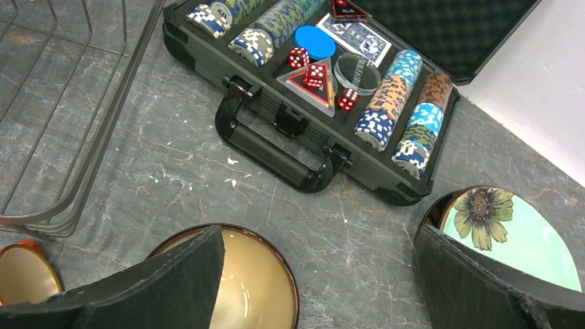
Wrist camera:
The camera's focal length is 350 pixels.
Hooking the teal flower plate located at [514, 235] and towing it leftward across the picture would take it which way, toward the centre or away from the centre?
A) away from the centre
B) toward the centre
B

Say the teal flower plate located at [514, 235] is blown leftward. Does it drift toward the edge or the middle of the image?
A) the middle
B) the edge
A

